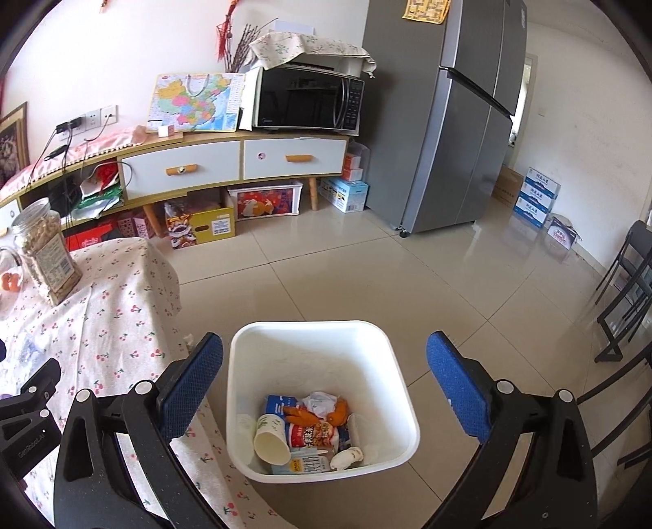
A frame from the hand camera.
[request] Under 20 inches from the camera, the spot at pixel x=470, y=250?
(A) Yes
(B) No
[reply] (B)
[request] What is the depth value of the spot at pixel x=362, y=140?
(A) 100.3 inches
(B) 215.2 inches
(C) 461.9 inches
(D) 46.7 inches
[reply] (D)
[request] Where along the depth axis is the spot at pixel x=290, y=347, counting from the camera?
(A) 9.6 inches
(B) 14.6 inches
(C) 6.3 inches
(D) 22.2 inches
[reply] (B)
